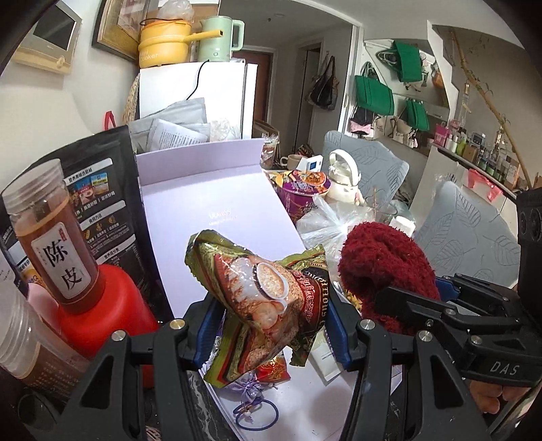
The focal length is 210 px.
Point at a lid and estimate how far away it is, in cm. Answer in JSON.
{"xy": [300, 183], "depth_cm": 48.7}
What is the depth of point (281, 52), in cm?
255.4
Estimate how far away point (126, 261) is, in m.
0.221
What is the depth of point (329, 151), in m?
0.838
